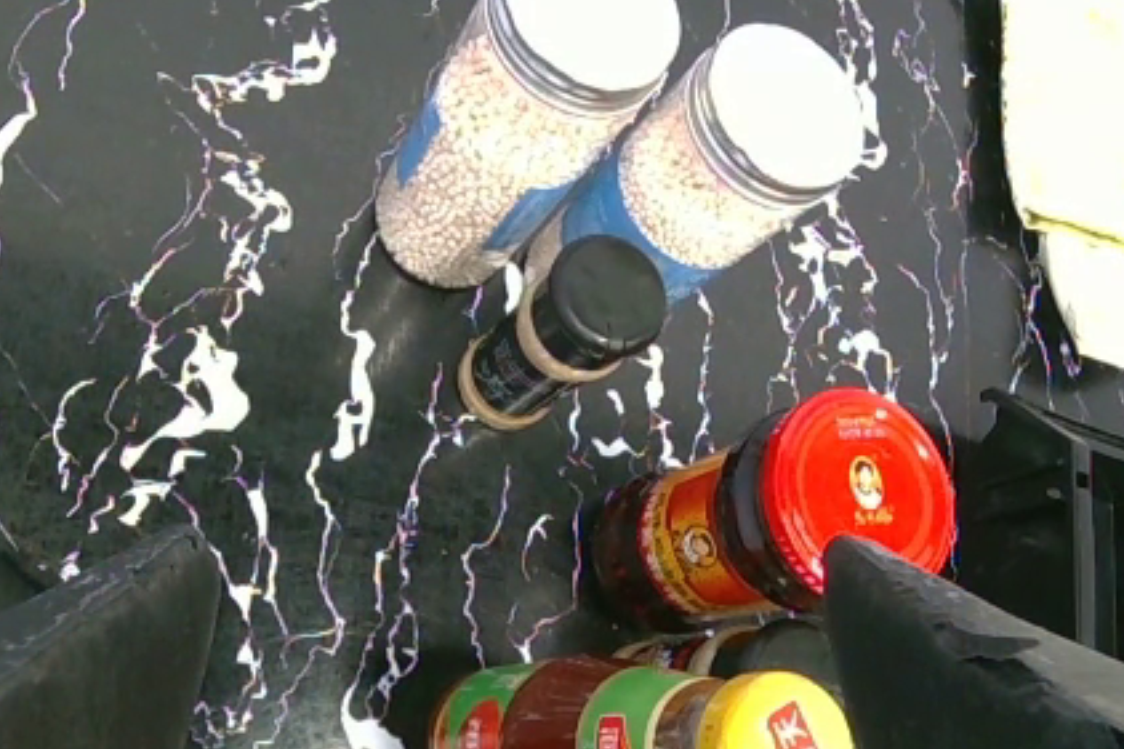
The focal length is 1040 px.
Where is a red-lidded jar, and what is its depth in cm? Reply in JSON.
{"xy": [715, 539], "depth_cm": 33.3}
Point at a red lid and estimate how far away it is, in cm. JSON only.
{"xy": [850, 467], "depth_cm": 30.7}
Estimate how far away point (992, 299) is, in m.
0.54
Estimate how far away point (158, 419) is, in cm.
36.7
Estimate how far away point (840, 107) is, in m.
0.32
